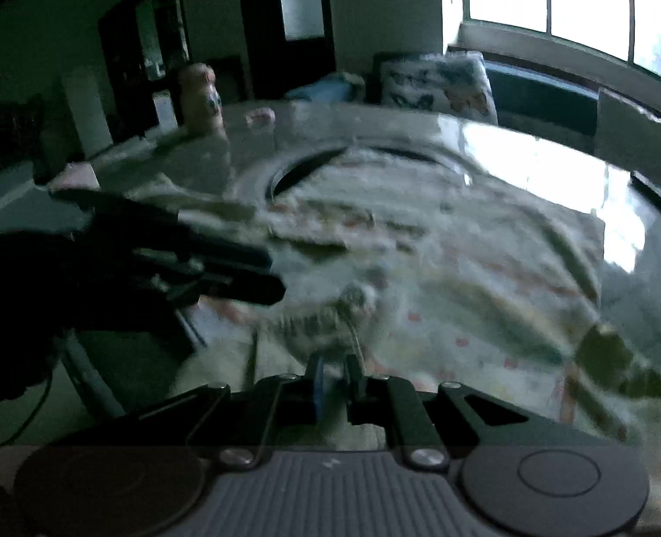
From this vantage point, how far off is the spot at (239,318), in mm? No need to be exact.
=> 210 millimeters
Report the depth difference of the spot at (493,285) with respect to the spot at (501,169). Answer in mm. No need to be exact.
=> -166 millimeters
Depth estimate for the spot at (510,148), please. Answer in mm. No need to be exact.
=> 451 millimeters
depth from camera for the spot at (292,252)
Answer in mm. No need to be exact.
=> 266 millimeters
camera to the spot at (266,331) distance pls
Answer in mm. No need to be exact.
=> 196 millimeters
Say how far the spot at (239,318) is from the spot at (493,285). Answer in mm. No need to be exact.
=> 183 millimeters
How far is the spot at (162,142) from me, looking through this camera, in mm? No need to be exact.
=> 640 millimeters
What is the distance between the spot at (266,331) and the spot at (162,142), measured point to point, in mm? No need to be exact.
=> 656 millimeters
